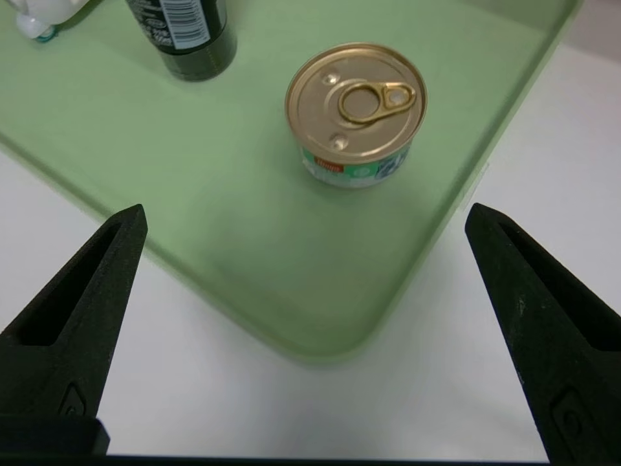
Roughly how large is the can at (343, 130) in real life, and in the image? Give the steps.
True size ~ 7.1 cm
Opposite edges: (321, 180), (381, 45)
Apparent size = sqrt((381 - 321)**2 + (180 - 45)**2) = 148 px
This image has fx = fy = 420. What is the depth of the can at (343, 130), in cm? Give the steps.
Depth = focal length * true size / apparent size = 420 * 7.1 / 148 = 20.1 cm
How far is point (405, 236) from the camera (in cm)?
21.1
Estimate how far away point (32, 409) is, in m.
0.06
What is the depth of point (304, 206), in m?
0.23
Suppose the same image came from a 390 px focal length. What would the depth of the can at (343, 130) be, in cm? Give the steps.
Depth = focal length * true size / apparent size = 390 * 7.1 / 148 = 18.7 cm
